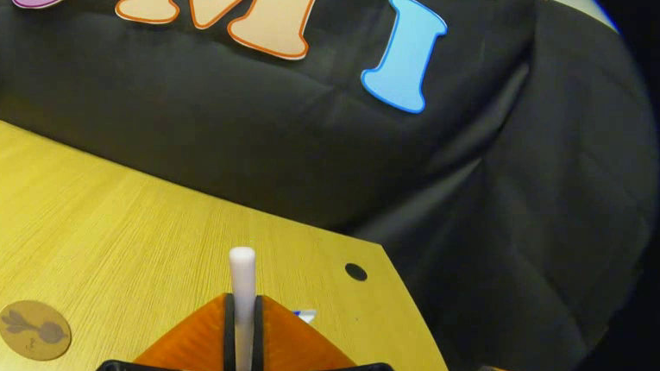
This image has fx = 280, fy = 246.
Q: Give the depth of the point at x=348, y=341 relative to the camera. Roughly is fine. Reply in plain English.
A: Measured from the camera, the point at x=348, y=341 is 37 centimeters away.
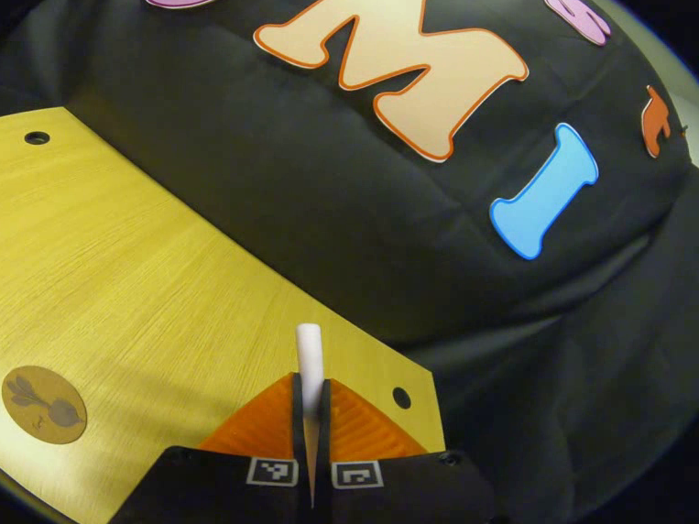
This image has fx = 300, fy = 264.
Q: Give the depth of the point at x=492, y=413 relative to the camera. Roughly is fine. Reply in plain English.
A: Measured from the camera, the point at x=492, y=413 is 57 centimeters away.
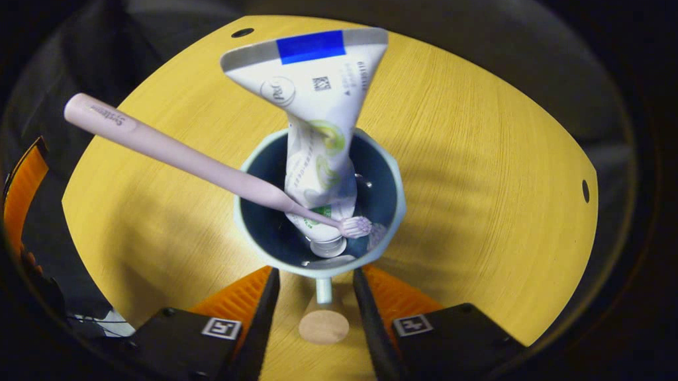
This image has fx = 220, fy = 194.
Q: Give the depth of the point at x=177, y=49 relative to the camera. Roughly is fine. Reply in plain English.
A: Measured from the camera, the point at x=177, y=49 is 36 centimeters away.
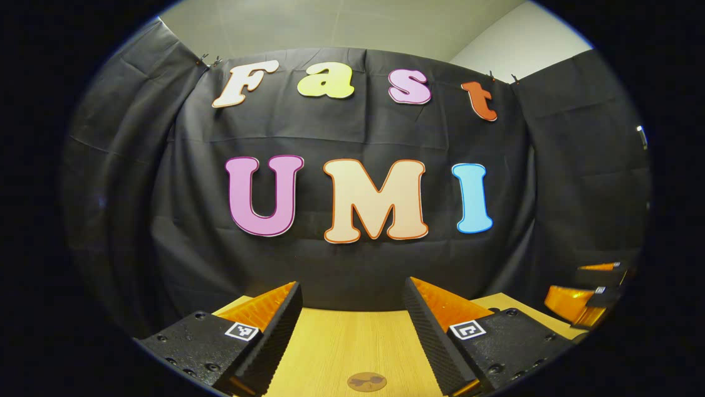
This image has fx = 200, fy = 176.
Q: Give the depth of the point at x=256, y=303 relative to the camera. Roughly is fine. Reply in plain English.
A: Measured from the camera, the point at x=256, y=303 is 10 centimeters away.
